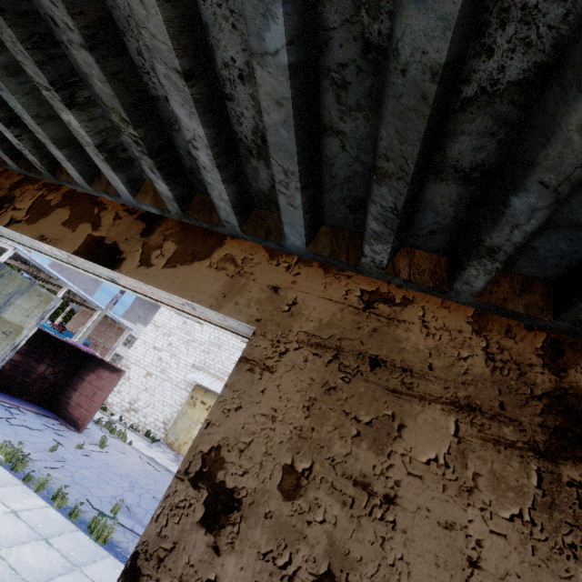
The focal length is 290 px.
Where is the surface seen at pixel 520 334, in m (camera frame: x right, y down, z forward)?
(1.28, 0.24, 1.62)

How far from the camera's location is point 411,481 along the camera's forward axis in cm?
133

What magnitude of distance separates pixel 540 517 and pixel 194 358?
892 inches

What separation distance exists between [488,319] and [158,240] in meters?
2.34

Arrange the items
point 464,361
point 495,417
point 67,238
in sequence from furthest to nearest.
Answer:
point 67,238 > point 464,361 > point 495,417

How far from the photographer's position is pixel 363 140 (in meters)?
1.35

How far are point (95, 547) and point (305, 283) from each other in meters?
8.33

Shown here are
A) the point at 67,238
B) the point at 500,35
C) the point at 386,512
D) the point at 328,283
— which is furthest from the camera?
the point at 67,238

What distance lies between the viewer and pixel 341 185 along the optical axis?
1.61 m

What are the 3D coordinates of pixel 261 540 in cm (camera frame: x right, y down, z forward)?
(-13, 109, 128)

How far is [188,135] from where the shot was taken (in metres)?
1.56

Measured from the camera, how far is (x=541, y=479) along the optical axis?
1280mm

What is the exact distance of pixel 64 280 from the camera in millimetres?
33500

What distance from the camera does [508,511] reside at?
1237mm

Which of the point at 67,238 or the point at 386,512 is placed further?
the point at 67,238

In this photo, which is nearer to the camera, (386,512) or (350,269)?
(386,512)

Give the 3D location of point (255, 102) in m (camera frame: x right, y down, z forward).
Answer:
(-0.18, -0.92, 1.42)

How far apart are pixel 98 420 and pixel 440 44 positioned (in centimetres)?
2071

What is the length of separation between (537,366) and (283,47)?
1.88 metres

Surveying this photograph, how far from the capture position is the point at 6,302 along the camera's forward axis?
5.14 metres

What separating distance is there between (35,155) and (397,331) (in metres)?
3.35

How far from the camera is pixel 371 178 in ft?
4.56
